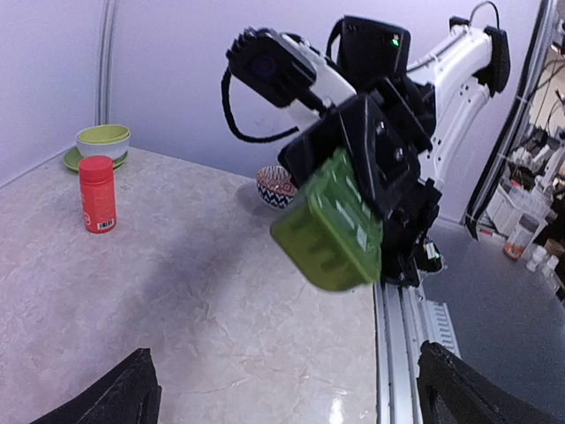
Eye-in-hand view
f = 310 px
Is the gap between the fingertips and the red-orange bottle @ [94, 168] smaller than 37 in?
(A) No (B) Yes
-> (B) Yes
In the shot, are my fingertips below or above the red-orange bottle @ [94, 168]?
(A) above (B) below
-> (B) below
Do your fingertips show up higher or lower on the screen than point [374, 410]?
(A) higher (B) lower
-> (A) higher
